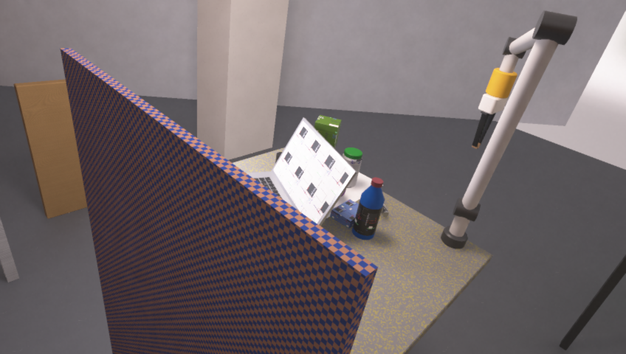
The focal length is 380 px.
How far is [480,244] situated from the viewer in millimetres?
2589

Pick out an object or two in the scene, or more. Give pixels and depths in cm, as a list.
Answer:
- box [345, 213]: 108.7 cm
- bottle [369, 211]: 99.2 cm

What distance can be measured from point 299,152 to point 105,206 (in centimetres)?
53.9

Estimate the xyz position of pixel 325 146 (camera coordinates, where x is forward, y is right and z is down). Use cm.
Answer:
(106.5, 3.6, -8.6)

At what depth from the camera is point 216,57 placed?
8.871ft

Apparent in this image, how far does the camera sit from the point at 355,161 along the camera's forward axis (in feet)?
3.964

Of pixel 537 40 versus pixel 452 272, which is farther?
pixel 452 272

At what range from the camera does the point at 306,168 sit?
43.51 inches

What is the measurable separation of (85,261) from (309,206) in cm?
148.9

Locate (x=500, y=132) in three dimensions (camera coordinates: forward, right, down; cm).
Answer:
(86.1, 42.3, -10.1)

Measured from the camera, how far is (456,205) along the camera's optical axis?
1.034 metres

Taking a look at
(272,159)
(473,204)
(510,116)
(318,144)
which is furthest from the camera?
(272,159)

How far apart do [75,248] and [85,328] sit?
21.10 inches

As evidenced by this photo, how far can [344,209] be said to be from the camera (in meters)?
1.106

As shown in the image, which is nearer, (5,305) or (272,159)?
(272,159)

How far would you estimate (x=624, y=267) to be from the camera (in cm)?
164.3

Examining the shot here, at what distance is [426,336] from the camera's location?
6.091ft

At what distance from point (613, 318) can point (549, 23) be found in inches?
87.76
